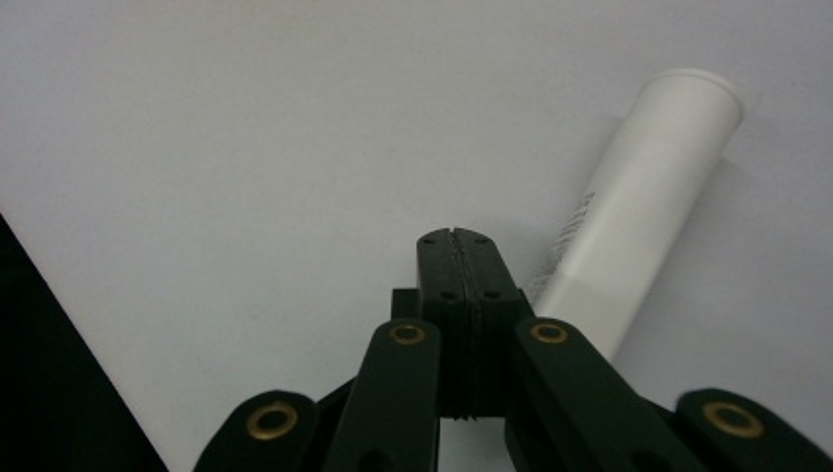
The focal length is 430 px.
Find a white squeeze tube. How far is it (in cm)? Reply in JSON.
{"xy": [661, 158], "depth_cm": 11.8}
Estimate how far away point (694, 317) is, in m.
0.103
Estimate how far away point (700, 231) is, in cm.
10.9
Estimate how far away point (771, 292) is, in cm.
10.1
